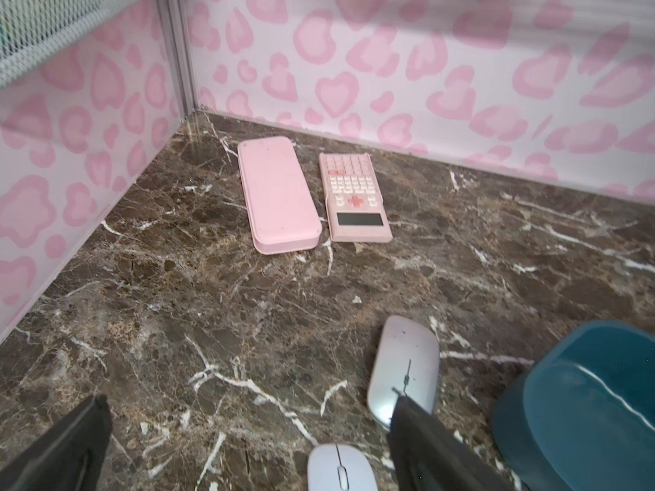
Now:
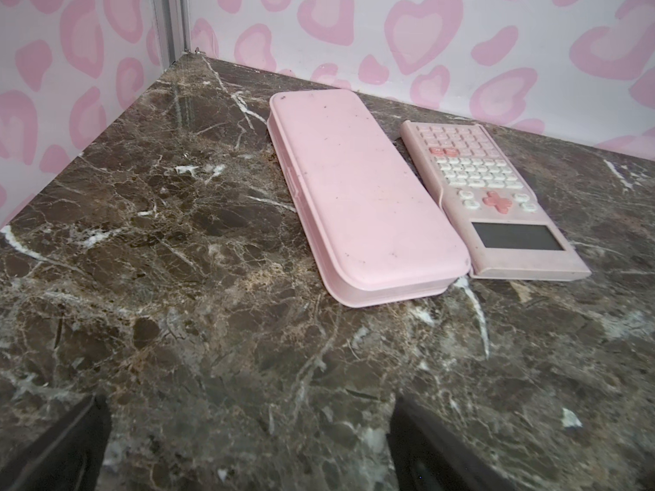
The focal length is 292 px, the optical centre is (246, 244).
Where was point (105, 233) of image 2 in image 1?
[149, 222]
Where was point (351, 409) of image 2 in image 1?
[256, 294]
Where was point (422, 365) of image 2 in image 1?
[294, 278]
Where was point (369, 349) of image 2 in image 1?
[270, 272]
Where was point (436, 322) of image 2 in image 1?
[307, 261]
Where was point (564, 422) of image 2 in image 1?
[353, 301]
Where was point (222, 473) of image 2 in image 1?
[199, 314]
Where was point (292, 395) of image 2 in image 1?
[231, 289]
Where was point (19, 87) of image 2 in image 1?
[104, 148]
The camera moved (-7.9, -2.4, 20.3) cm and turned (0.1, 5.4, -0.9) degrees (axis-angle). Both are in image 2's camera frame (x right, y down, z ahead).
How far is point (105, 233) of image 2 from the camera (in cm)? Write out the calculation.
Match in image 1: (149, 222)
Lens distortion: small
With the camera's turn undone = (149, 222) rotated by (-0.1, -5.4, 0.9) degrees = (118, 220)
Parallax in x = 118 − 105 = 13 px
Pixels from centre = 118 − 246 = -128 px
Depth = (focal length × move right − pixels from centre × move ahead) / parallax = (292 × (-7.9) − (-128) × 20.3) / 13 = (-2306.8 − (-2598.4)) / 13 = 291.6 / 13 = 22.4 cm
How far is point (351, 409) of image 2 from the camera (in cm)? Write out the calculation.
Match in image 1: (256, 294)
Lens distortion: small, but non-square pixels can throw off triangulation
Depth ≈ 15.6 cm
